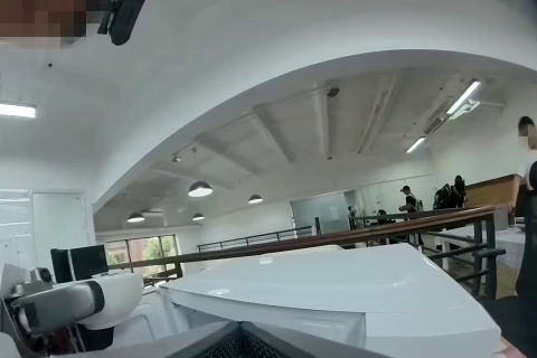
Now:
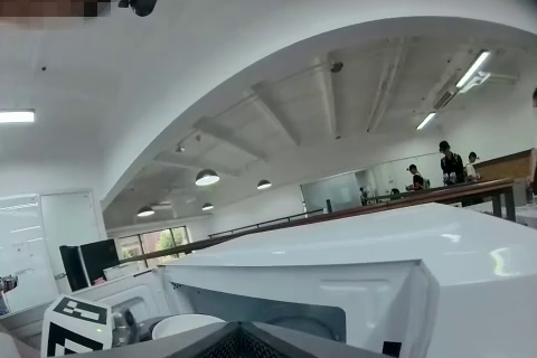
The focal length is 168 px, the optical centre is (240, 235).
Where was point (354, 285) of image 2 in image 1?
[321, 323]
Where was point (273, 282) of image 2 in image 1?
[265, 315]
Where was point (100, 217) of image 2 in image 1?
[90, 220]
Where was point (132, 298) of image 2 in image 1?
[136, 315]
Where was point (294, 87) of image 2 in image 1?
[291, 108]
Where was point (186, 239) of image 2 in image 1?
[174, 249]
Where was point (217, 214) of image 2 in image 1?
[207, 225]
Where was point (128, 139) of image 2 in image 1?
[126, 146]
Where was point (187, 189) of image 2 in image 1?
[179, 199]
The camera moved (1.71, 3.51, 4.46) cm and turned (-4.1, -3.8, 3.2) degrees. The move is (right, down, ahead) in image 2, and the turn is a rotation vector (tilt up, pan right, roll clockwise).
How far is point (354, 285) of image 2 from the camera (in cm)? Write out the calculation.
Same point in image 1: (321, 323)
Lens distortion: too large to triangulate
Depth ≈ 9.2 cm
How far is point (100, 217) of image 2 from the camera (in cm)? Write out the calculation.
Same point in image 1: (90, 220)
Lens distortion: too large to triangulate
Depth ≈ 256.5 cm
